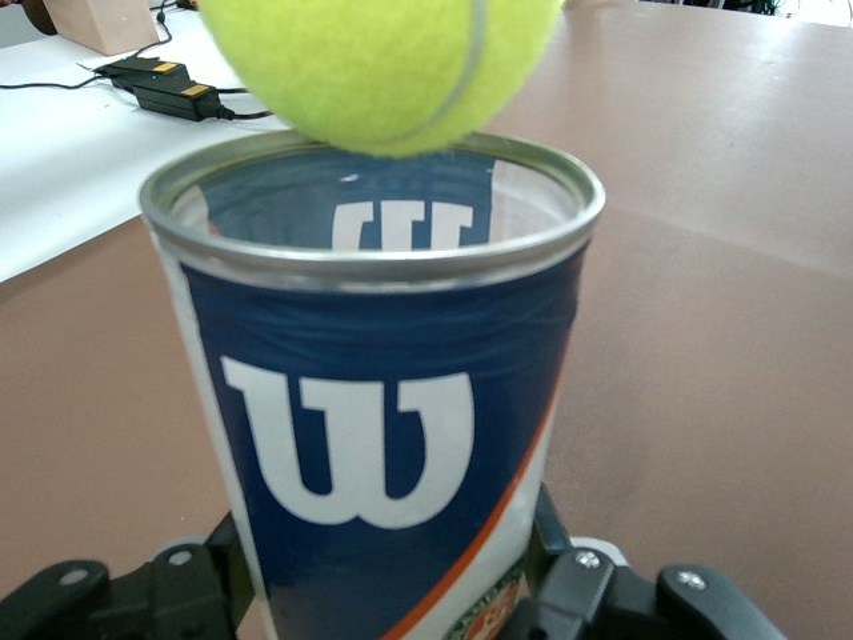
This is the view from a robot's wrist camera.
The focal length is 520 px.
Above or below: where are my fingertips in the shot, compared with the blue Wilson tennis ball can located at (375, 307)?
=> The fingertips appear below the blue Wilson tennis ball can located at (375, 307) in the shot.
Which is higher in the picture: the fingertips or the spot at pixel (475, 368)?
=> The spot at pixel (475, 368) is higher in the picture.
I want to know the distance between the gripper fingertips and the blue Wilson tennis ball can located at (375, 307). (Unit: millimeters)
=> 103 millimeters from the fingertips.
